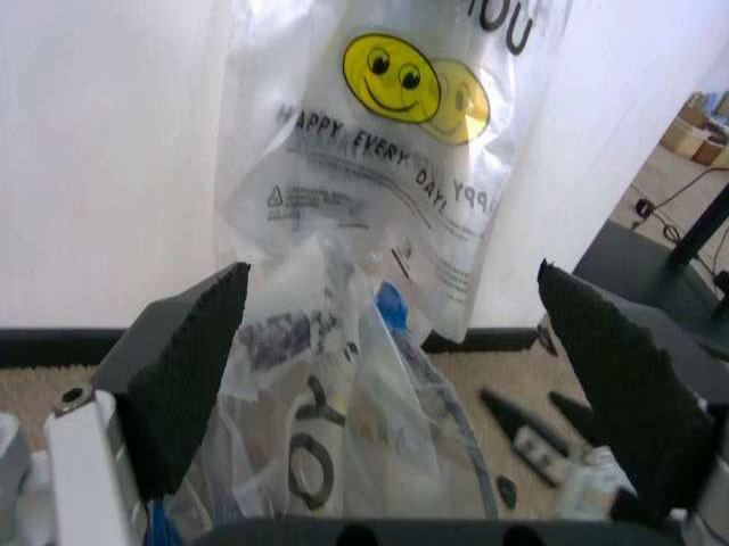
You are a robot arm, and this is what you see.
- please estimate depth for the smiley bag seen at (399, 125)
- 40.6 cm
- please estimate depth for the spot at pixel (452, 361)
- 74.0 cm
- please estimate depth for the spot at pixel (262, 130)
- 35.3 cm
